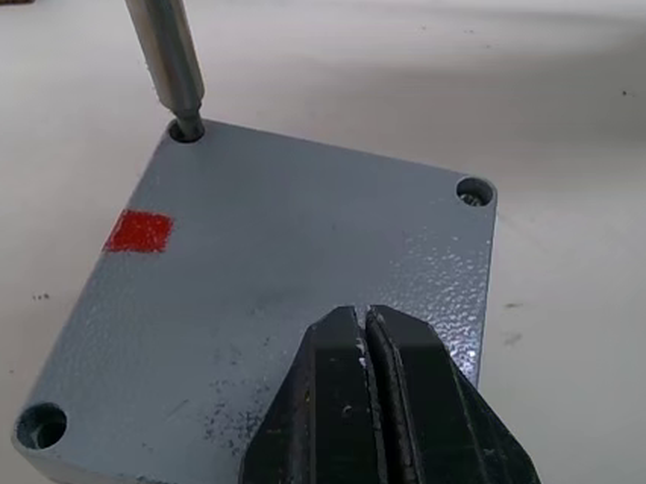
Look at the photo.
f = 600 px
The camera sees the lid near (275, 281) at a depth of eleven centimetres.
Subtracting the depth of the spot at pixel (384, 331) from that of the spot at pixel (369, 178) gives four centimetres.
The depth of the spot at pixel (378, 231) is twelve centimetres.
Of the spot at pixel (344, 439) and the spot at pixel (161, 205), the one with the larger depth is the spot at pixel (161, 205).
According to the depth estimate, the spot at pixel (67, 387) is nine centimetres from the camera.
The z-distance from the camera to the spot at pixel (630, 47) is twenty-five centimetres.
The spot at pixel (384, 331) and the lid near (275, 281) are three centimetres apart.
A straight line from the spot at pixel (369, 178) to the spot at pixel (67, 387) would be seven centimetres long.
